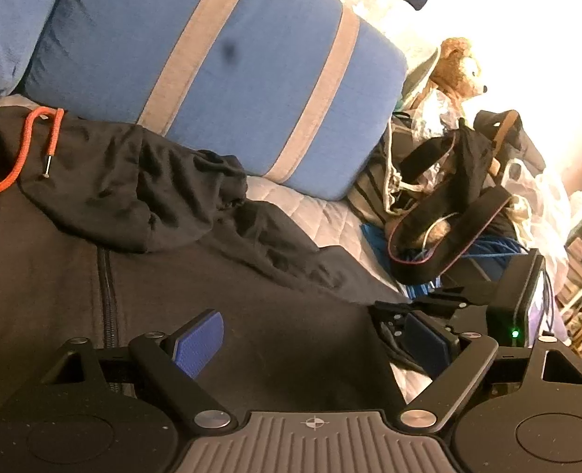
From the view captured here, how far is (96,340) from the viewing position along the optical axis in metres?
0.178

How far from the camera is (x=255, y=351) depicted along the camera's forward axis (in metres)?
0.250

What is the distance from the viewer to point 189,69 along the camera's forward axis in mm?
355

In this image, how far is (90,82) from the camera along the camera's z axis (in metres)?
0.305

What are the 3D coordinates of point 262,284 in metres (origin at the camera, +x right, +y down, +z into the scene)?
(-0.026, 0.043, 0.311)

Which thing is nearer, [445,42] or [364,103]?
[364,103]

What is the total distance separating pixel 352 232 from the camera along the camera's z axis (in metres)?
0.553

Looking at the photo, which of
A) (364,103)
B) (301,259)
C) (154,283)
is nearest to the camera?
(154,283)

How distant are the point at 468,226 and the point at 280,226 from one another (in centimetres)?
35.8

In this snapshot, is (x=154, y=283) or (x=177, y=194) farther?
(x=177, y=194)

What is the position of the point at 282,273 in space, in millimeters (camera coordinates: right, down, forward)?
(-9, 38, 351)

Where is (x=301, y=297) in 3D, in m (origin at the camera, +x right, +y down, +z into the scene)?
(0.010, 0.059, 0.335)

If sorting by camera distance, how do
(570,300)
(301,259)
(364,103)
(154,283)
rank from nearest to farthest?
1. (154,283)
2. (301,259)
3. (364,103)
4. (570,300)

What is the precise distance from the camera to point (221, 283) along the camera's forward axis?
279mm

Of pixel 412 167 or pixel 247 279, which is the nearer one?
pixel 247 279

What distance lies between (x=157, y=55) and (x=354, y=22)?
11.90 inches

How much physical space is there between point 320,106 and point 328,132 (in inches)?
1.79

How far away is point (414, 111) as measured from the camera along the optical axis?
0.618m

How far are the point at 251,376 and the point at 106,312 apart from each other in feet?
0.360

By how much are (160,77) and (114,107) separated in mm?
61

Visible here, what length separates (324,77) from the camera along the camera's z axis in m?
0.456

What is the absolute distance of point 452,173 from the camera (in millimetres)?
587

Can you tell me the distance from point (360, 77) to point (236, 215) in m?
0.303
